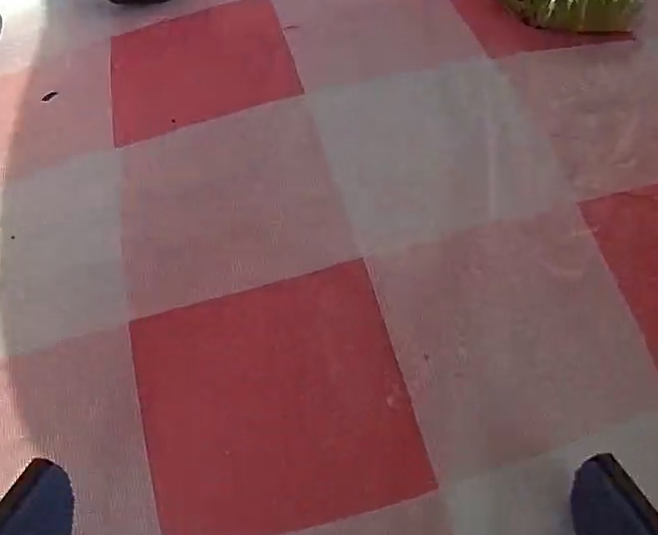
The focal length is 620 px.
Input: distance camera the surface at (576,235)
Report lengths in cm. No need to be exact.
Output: 14
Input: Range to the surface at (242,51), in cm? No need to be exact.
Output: 18
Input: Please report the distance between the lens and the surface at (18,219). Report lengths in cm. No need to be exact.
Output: 16
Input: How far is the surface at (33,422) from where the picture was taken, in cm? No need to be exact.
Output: 13
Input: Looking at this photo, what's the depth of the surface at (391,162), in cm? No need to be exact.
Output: 16
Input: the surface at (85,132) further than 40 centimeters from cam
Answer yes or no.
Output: no
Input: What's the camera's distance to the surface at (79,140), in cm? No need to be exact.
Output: 17
